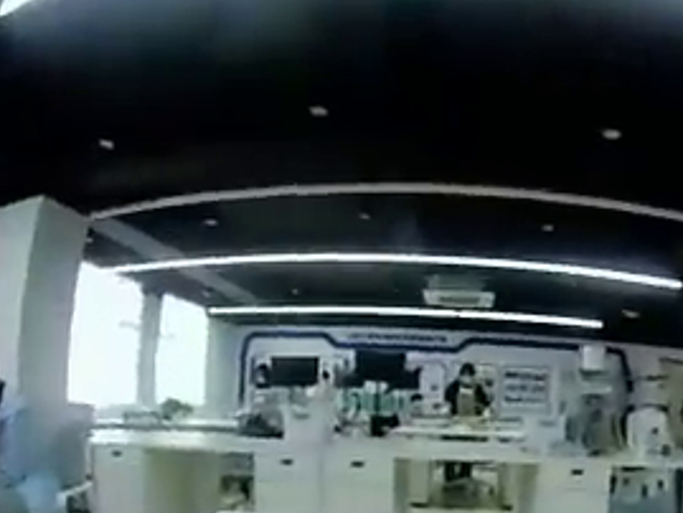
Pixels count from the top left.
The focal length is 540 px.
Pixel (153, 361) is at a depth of 19.0 feet.
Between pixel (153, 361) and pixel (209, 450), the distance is 9.8 feet.
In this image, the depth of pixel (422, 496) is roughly 14.1 feet.
